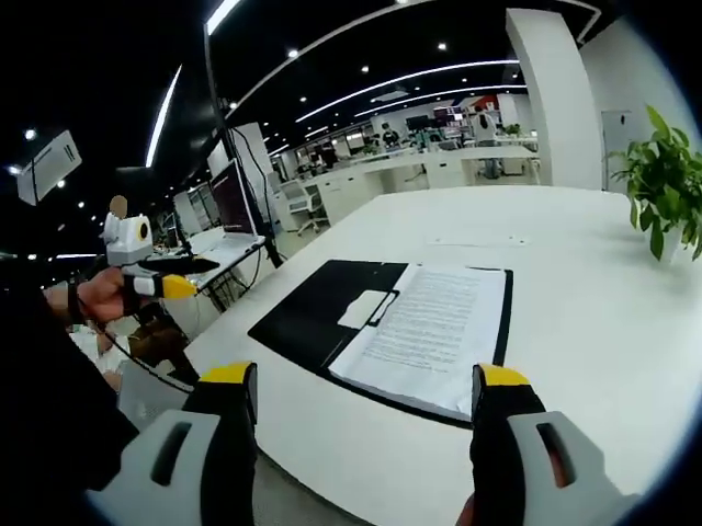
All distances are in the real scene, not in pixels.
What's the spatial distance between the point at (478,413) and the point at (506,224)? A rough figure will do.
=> 0.63m
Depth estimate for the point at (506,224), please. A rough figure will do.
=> 0.57m
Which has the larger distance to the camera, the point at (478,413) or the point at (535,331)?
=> the point at (535,331)
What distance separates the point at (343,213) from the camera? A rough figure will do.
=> 2.99m
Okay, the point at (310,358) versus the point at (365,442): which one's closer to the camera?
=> the point at (365,442)
